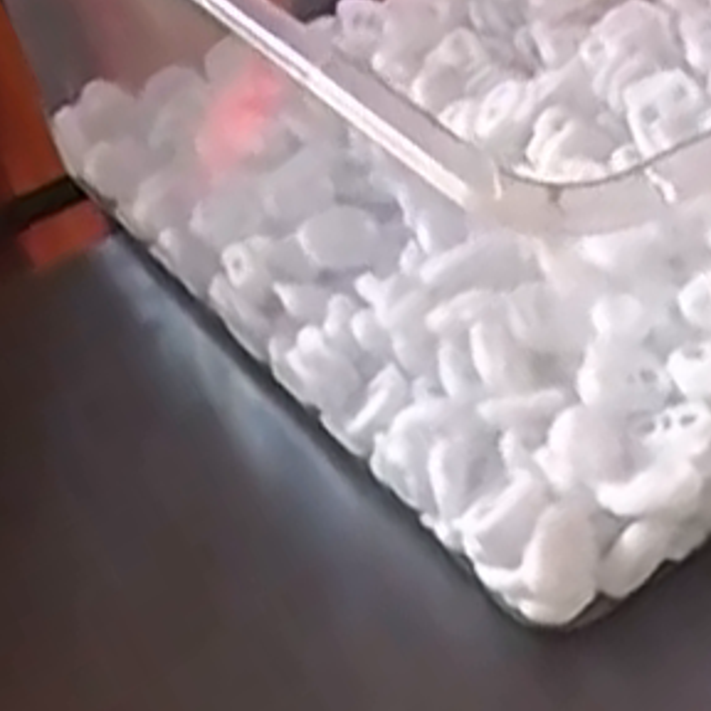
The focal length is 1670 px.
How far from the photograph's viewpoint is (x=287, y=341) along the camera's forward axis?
0.448m

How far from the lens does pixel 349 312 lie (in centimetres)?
44.4

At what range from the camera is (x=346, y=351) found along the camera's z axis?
43.5 cm

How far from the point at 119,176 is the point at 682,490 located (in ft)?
0.690

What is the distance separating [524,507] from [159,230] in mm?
151

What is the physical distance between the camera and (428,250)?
451 mm

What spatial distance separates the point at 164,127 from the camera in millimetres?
526

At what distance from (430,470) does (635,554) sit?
5.1 cm

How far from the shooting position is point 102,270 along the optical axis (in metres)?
0.497

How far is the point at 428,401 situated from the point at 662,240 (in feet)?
0.245

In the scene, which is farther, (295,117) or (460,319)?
(295,117)

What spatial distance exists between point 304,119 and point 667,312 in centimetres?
15.5

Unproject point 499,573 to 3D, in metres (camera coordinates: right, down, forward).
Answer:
(0.033, 0.050, 0.391)

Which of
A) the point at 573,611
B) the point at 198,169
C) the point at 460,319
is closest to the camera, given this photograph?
the point at 573,611

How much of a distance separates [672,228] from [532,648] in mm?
112

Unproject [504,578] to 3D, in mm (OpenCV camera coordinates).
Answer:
(34, 51, 390)

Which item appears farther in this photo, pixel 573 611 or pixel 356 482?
pixel 356 482

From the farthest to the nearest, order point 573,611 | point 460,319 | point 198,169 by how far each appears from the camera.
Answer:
1. point 198,169
2. point 460,319
3. point 573,611

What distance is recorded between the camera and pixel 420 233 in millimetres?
460

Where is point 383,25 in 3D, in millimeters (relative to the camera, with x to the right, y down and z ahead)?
(10, -112, 560)

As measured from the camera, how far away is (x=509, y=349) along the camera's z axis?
1.386 feet

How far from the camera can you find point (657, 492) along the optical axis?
15.19 inches
